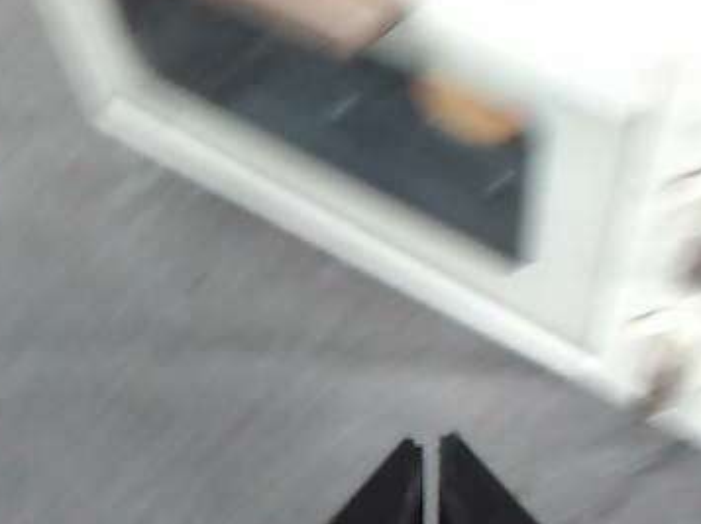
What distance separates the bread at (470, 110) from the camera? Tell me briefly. The estimated depth of the bread at (470, 110) from the camera is 34 cm.
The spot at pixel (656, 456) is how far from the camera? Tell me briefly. The estimated depth of the spot at pixel (656, 456) from the camera is 37 cm.
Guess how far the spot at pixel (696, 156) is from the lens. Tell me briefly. The spot at pixel (696, 156) appears at a camera distance of 24 cm.
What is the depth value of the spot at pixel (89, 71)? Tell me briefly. Along the camera's viewing axis, the spot at pixel (89, 71) is 48 cm out.
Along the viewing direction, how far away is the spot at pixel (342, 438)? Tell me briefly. The distance from the camera to the spot at pixel (342, 438) is 40 cm.
